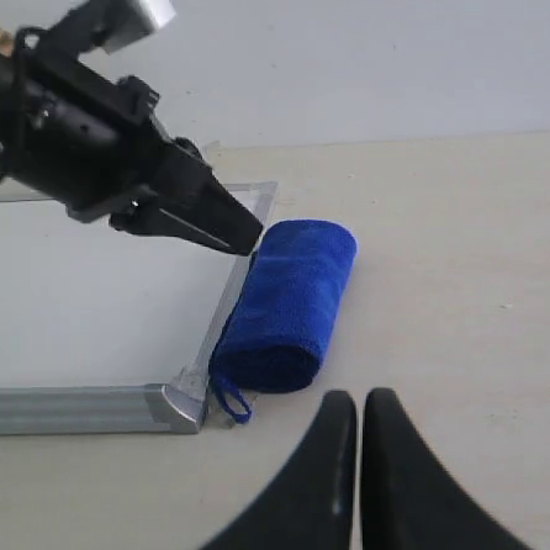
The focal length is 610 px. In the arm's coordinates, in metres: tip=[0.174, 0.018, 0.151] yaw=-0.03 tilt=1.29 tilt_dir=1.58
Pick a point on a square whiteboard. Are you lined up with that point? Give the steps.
Square whiteboard: at (84, 297)
Going straight down, the gripper lands: below the image
Gap right in the image ≈ -0.232 m
Gap up in the image ≈ 0.286 m
Image right, in the arm's axes = (cos(yaw), sin(yaw)) = (cos(-0.03), sin(-0.03)) = (1.000, -0.030)
Image up, in the arm's axes = (-sin(yaw), cos(yaw)) = (0.030, 1.000)
Move = gap right * image right + gap up * image up = -0.232 * (1.000, -0.030) + 0.286 * (0.030, 1.000) = (-0.223, 0.293) m
New position = tip + move = (0.174, 0.018) + (-0.223, 0.293) = (-0.049, 0.311) m
Distance to move = sqrt((-0.223)^2 + 0.293^2) = 0.368 m
Lined up (within 0.02 m)? 0.368 >= 0.02, so no
